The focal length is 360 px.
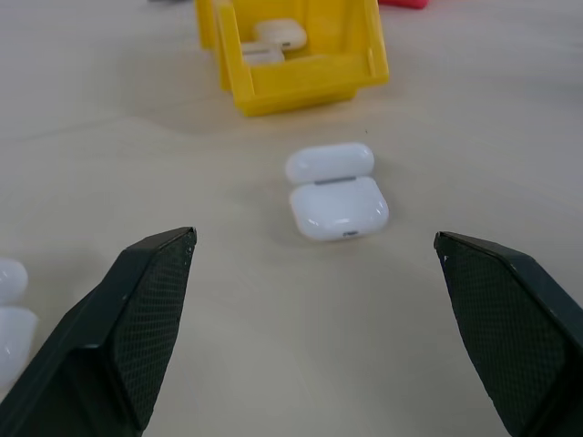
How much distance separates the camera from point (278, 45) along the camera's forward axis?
0.303 m

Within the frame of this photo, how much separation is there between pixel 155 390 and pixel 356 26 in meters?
0.278

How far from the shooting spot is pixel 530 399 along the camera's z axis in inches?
2.50

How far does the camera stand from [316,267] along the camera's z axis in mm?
166

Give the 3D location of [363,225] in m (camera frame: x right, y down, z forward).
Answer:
(0.036, 0.003, 0.179)

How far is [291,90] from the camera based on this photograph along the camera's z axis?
0.794ft

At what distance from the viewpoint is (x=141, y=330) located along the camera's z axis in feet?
0.217

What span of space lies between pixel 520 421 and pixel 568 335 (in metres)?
0.020

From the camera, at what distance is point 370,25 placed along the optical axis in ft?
0.833

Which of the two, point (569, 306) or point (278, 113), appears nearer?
point (569, 306)

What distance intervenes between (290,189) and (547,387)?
6.28 inches

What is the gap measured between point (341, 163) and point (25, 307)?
16.3cm

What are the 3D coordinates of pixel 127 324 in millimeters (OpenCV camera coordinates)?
(-28, 18, 61)

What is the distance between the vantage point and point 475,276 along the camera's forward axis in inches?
3.24

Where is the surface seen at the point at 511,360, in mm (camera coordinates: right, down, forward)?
(42, 27, 69)

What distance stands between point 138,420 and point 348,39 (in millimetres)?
294

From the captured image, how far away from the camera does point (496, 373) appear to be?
72 mm

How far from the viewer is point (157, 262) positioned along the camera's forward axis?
0.073 metres

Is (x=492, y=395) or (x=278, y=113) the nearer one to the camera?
(x=492, y=395)

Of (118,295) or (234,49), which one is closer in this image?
(118,295)

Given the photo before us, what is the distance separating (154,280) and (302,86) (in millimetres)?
201
